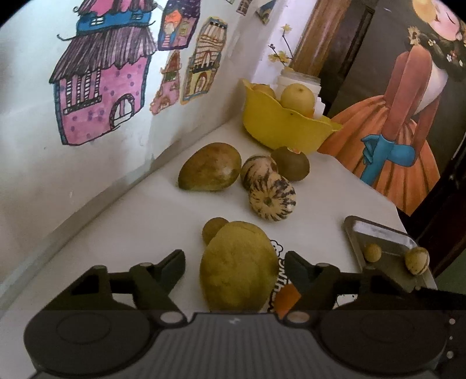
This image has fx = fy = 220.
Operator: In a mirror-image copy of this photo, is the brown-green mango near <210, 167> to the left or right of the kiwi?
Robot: Right
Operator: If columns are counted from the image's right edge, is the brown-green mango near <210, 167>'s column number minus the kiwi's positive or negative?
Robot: Positive
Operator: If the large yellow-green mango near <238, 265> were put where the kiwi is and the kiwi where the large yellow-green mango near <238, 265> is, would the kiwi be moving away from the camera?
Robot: No
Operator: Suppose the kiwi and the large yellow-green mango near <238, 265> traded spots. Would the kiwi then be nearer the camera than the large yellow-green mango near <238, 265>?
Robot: Yes
